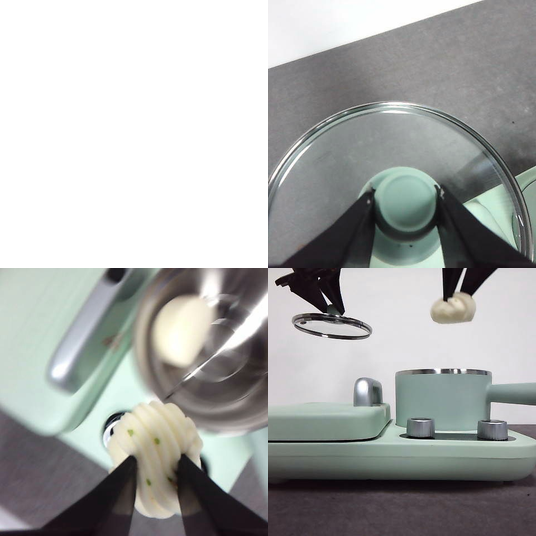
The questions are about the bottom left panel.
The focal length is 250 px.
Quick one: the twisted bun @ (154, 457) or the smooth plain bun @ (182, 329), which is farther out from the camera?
Farther: the smooth plain bun
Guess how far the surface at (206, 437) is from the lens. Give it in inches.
Around 11.0 inches.
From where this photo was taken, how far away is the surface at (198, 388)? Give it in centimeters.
About 23.8 centimeters from the camera.
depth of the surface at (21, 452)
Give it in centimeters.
It's roughly 37.1 centimeters from the lens.
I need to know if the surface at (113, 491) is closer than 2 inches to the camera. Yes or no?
no
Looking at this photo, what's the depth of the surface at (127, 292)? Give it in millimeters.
Approximately 241 millimeters.
